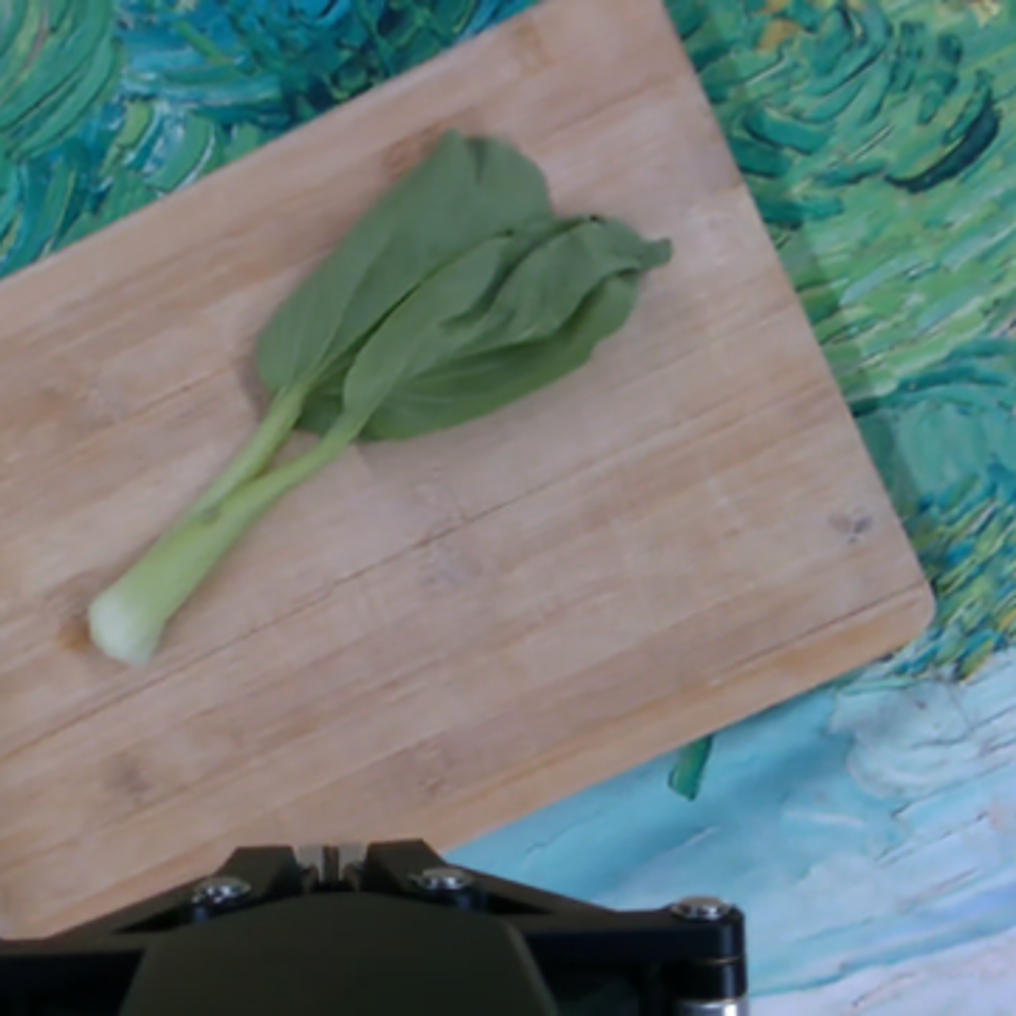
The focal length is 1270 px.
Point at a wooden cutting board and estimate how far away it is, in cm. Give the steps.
Pixel: (563, 579)
Edge pixels: (181, 196), (495, 824)
Span in pixels = √((495 − 181)² + (824 − 196)²) = 702 px
Actual span ≈ 23.1 cm
Depth = focal length × actual span / span in pixels = 1270 × 23.1 / 702 = 41.8 cm
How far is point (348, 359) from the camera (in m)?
0.40
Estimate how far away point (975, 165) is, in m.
0.41
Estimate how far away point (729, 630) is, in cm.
41.7
